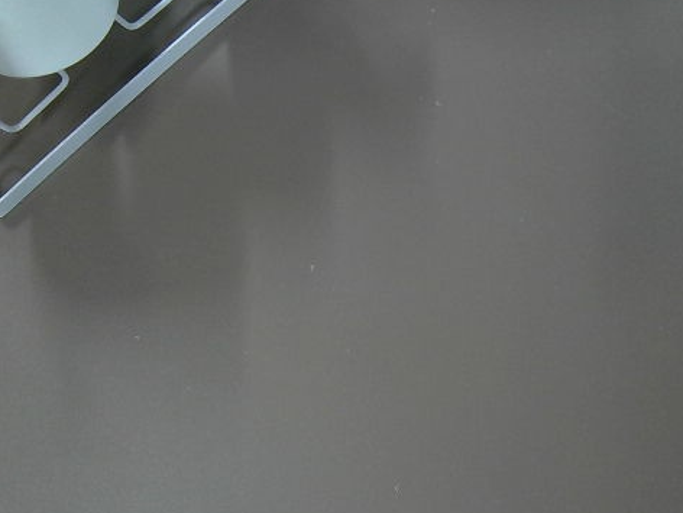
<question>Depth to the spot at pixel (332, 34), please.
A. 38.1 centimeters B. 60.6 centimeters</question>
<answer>A</answer>
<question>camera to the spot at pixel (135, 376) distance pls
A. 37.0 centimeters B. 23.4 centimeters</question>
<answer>A</answer>
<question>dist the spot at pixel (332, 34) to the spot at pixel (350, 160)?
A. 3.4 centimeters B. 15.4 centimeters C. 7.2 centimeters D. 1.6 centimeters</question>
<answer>C</answer>
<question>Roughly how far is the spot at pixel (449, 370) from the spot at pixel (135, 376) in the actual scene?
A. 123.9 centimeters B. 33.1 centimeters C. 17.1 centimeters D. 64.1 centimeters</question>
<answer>C</answer>
